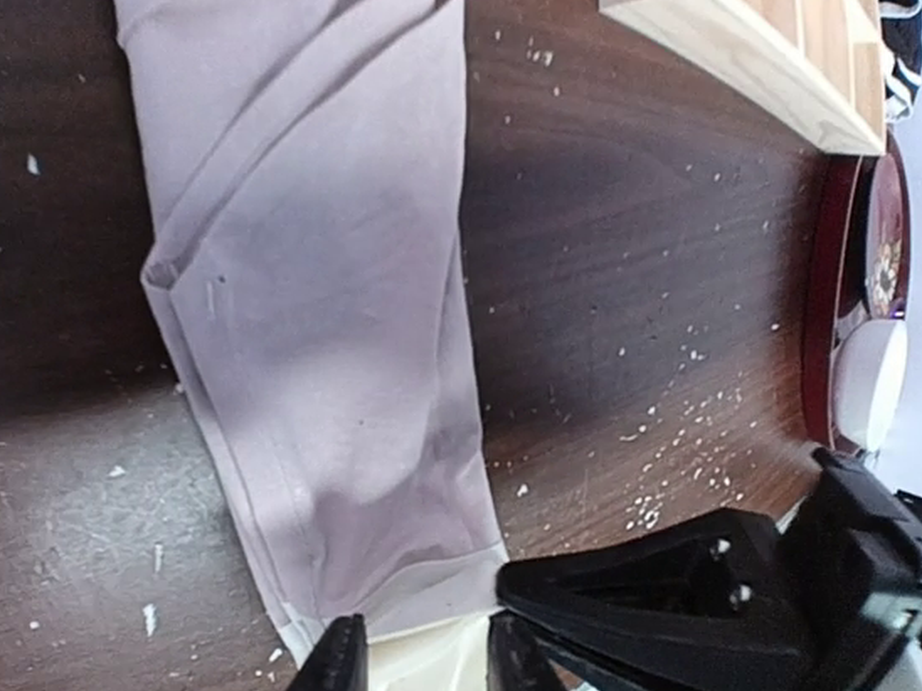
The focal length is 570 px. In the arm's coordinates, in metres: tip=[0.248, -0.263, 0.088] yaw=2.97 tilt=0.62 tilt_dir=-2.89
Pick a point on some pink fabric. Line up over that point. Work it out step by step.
Pink fabric: pixel (298, 56)
Where the gripper would land: (285, 487)
Offset right in the image ≈ 0.004 m
Offset up in the image ≈ 0.118 m
Image right, in the arm's axes = (cos(yaw), sin(yaw)) = (cos(2.97), sin(2.97)) = (-0.985, 0.171)
Image up, in the arm's axes = (-sin(yaw), cos(yaw)) = (-0.171, -0.985)
Move = offset right · image right + offset up · image up = 0.004 · (-0.985, 0.171) + 0.118 · (-0.171, -0.985) = (-0.024, -0.116) m
Target = tip + move = (0.248, -0.263) + (-0.024, -0.116) = (0.224, -0.379) m
Length of the move = √((-0.024)² + (-0.116)²) = 0.118 m
Already lined up (within 0.02 m)? 0.118 ≥ 0.02, so no
